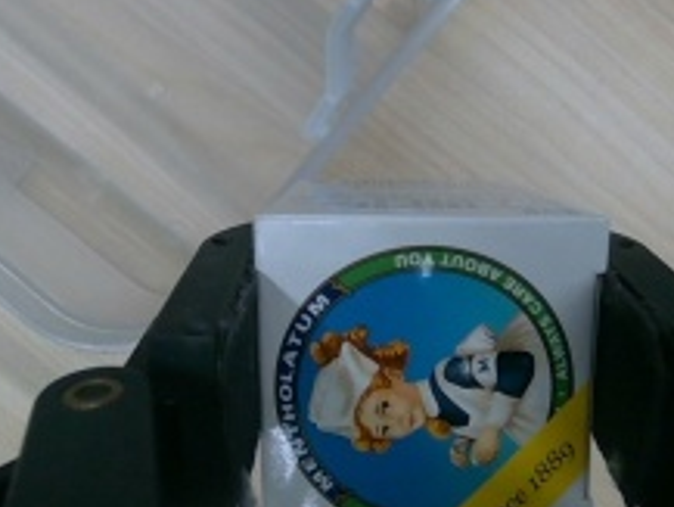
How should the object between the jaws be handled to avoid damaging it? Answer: It should be held by its opposite sides with light, even pressure so that its walls are not crushed.
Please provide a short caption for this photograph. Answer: Mentholatum box between black gripper jaws
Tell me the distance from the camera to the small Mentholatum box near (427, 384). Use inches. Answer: 3.2 inches
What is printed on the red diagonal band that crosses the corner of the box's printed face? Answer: The diagonal band is yellow rather than red, and the visible part of its text ends in "1889".
